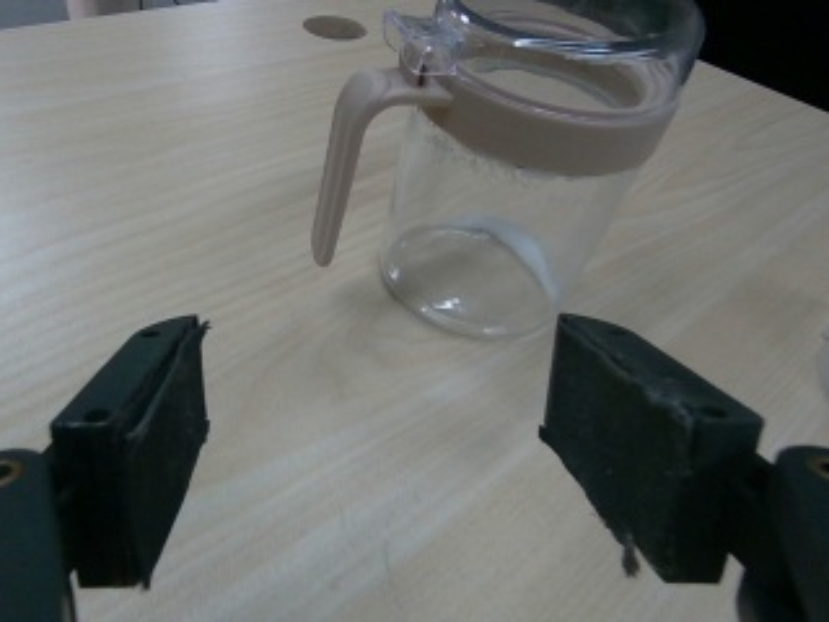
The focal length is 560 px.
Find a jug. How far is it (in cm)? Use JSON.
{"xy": [537, 81], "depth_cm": 15.2}
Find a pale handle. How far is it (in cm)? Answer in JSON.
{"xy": [376, 89], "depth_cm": 15.8}
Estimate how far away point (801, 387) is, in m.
0.22
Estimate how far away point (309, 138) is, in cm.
30.8
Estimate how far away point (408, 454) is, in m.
0.18
